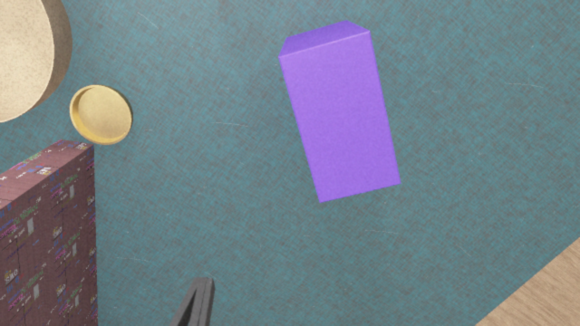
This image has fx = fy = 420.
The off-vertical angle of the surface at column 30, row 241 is 0 deg.
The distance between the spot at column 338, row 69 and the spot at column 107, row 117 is 9.8 inches.
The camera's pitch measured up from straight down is 21 deg.
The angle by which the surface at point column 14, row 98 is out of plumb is 29 deg.
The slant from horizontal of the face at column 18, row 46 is 0 deg.
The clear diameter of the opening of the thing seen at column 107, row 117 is 2.0 inches.
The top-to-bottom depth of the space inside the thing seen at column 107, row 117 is 0.3 inches.
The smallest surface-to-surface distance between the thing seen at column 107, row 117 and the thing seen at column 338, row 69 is 6.0 inches.
